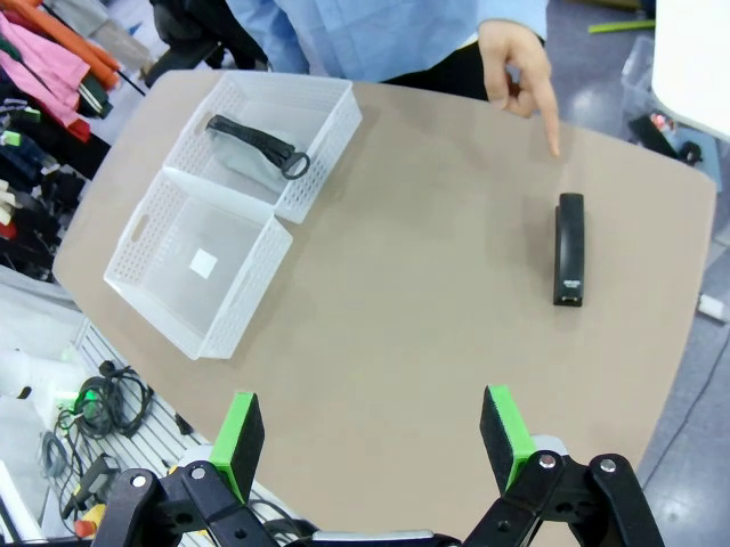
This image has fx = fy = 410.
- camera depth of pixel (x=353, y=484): 44 cm
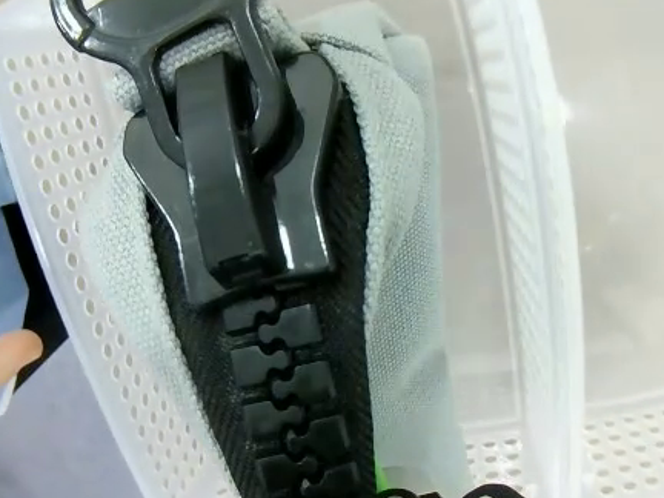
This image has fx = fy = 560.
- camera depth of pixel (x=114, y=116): 27 cm
